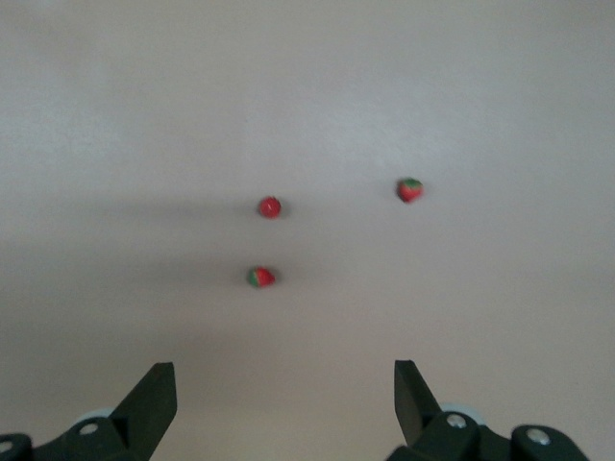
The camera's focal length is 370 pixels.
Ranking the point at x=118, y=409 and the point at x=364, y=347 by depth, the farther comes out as the point at x=364, y=347.
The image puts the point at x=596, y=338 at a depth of 58.2 cm.
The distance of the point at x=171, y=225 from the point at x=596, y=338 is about 68.9 cm.
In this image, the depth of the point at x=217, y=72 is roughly 52.9 cm.
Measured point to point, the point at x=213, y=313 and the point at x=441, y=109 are 46.4 cm apart.
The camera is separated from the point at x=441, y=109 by 53.1 cm.
